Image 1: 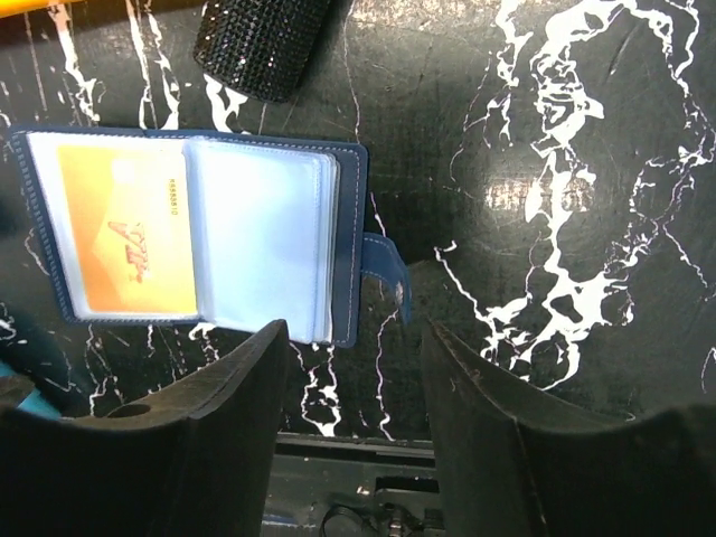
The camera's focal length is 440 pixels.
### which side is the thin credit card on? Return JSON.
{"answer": "left"}

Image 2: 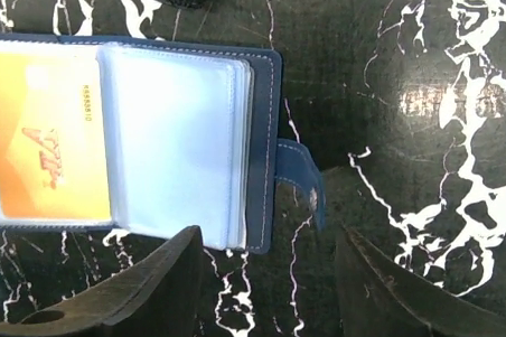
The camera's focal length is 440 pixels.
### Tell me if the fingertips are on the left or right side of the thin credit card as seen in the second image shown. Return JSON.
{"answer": "right"}

